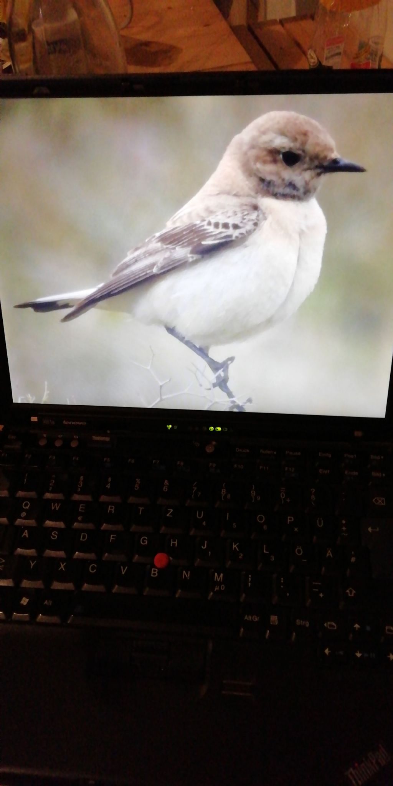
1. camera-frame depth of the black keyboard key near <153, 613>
14.6 in.
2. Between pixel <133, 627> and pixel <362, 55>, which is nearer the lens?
Pixel <133, 627>.
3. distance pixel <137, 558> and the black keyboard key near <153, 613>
1.3 in.
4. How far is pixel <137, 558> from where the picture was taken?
15.2 in.
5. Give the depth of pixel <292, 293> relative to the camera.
16.1 in.
